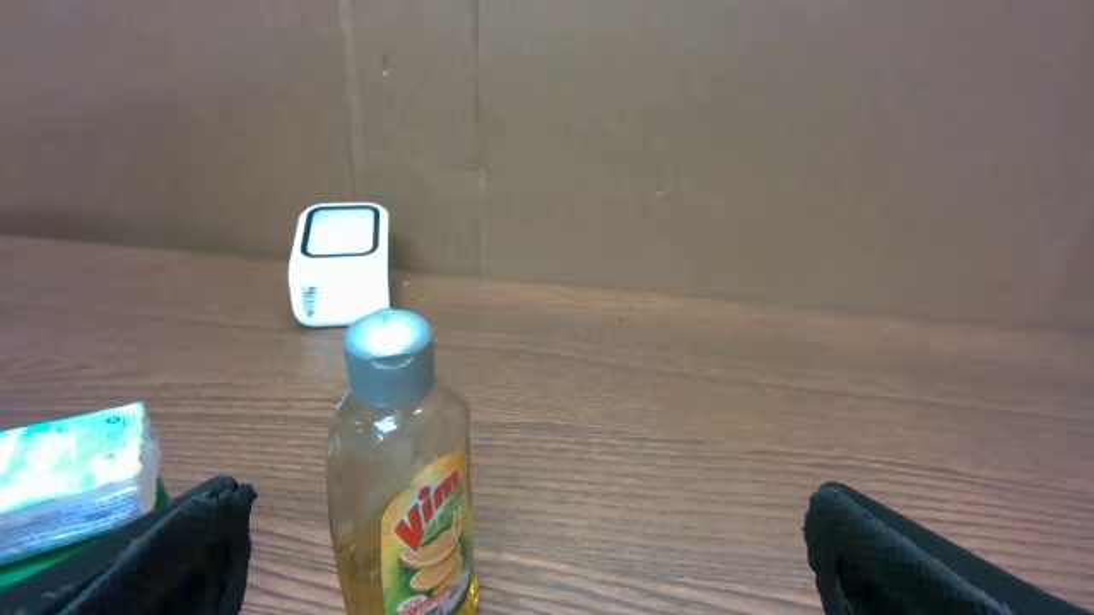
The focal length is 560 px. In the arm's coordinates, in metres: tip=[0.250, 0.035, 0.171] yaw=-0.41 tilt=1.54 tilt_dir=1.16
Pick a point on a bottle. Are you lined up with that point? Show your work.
Bottle: pixel (397, 453)
Going straight down, the gripper lands: below the picture
Error right in the picture ≈ -0.050 m
Error up in the picture ≈ 0.084 m
Picture right, in the arm's axes = (cos(yaw), sin(yaw)) = (cos(-0.41), sin(-0.41)) = (0.917, -0.399)
Picture up, in the arm's axes = (-sin(yaw), cos(yaw)) = (0.399, 0.917)
Move = error right · picture right + error up · picture up = -0.050 · (0.917, -0.399) + 0.084 · (0.399, 0.917) = (-0.012, 0.097) m
Target = tip + move = (0.250, 0.035) + (-0.012, 0.097) = (0.238, 0.132) m
Length of the move = √((-0.012)² + 0.097²) = 0.098 m
Lined up (within 0.02 m)? 0.098 ≥ 0.02, so no
